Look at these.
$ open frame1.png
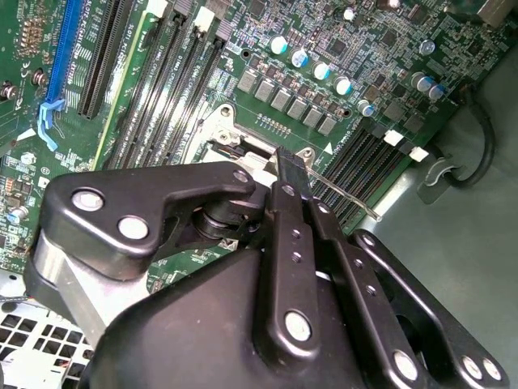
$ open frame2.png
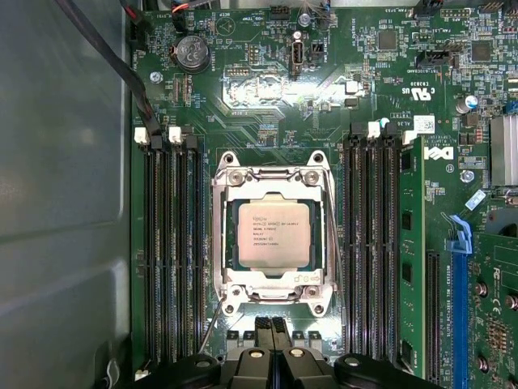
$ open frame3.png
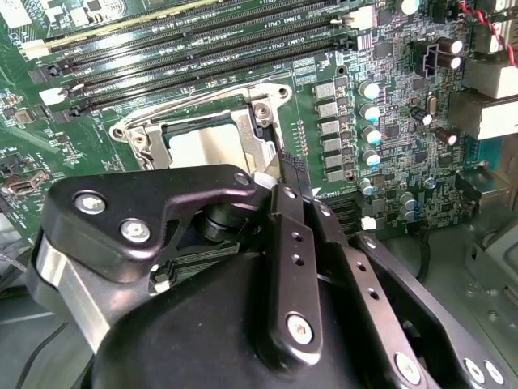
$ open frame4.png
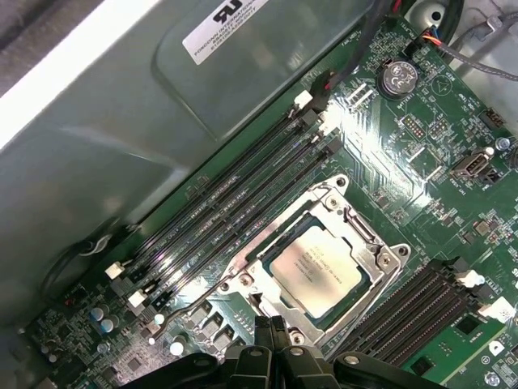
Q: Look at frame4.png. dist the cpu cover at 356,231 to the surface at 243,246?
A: approximately 2.6 in
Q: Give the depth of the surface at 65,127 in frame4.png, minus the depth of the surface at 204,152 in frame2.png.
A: -4.9 in
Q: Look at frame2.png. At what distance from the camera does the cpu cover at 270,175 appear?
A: approximately 7.7 in
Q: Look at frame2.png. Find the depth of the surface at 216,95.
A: approximately 7.9 in
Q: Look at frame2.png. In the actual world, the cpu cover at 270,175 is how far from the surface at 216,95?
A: approximately 2.4 in
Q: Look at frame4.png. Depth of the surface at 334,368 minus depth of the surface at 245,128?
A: approximately -3.7 in
